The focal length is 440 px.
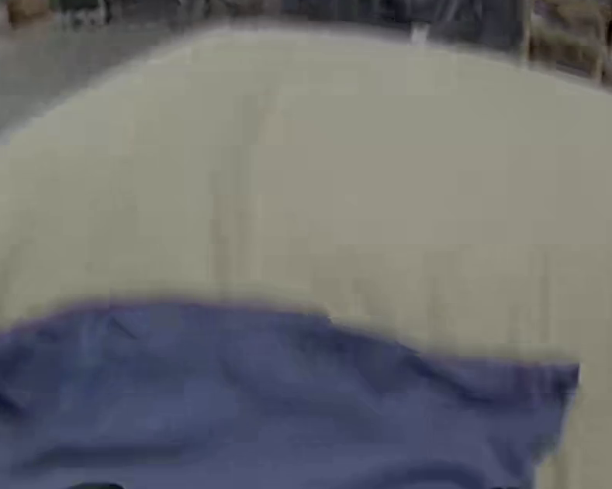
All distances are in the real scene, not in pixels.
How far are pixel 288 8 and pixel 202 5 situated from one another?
2.641ft

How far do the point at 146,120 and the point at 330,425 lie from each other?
0.555 meters

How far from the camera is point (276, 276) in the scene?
369 mm

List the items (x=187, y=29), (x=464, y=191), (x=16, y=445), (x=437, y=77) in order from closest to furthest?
(x=16, y=445) → (x=464, y=191) → (x=437, y=77) → (x=187, y=29)

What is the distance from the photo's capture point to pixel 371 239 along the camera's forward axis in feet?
1.342

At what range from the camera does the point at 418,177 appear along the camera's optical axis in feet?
1.655

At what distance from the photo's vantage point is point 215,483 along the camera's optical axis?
0.223 meters

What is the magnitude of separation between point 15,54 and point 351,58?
15.216 feet

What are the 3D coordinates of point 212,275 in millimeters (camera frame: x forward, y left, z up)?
(370, 79, -26)

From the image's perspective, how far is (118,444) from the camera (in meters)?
0.237

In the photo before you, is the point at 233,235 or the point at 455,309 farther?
the point at 233,235

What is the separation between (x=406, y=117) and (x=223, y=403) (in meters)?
0.523

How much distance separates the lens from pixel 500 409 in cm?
26.8

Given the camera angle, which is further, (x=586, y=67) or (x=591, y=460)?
(x=586, y=67)

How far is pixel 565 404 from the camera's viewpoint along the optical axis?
267 mm

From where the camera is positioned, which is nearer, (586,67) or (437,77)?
(437,77)

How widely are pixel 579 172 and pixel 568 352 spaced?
1.169 ft

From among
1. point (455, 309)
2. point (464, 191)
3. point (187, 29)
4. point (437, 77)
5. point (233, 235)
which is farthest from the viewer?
point (187, 29)

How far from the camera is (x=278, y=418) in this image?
25.9cm

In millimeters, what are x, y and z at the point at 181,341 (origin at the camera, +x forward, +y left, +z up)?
(297, 88, -67)

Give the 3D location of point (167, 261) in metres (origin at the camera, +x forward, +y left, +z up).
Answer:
(0.383, 0.123, -0.014)

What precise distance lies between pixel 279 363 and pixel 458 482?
139 mm

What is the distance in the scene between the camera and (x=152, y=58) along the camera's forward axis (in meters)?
0.952
